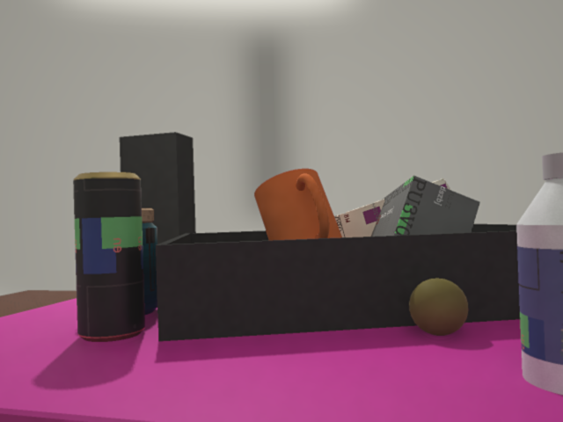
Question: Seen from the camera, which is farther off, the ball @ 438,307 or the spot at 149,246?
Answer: the spot at 149,246

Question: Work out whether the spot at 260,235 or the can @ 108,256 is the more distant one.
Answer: the spot at 260,235

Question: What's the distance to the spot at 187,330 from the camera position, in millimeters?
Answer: 387 mm

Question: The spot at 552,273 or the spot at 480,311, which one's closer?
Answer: the spot at 552,273

